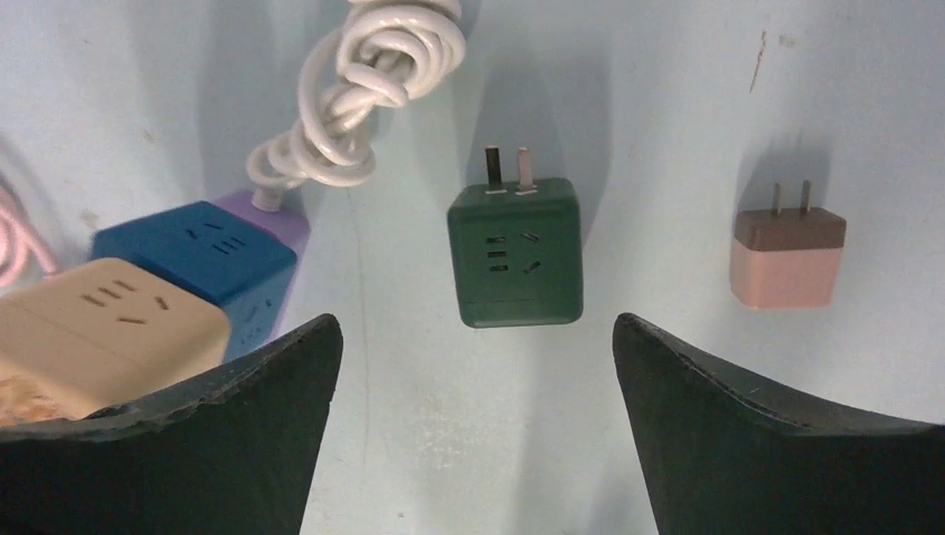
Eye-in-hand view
the green cube adapter horizontal side vs hand ... Right.
the green cube adapter along-axis offset from the fingertips ... 0.061 m.
left or right from the jaws to the blue cube socket near (192, 244) ... Left.
end effector to the blue cube socket near (192, 244) axial ... 0.057 m.
